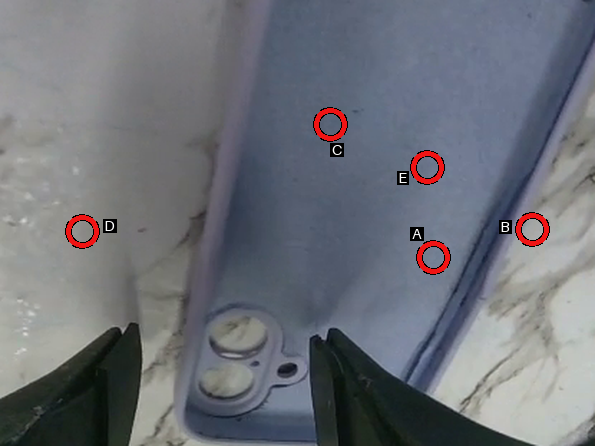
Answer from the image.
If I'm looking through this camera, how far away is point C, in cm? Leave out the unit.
13.6
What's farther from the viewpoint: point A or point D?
point A
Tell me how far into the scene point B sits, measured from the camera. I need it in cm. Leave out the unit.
16.1
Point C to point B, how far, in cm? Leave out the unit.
6.7
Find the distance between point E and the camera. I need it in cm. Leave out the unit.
14.6
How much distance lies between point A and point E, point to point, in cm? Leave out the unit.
2.7
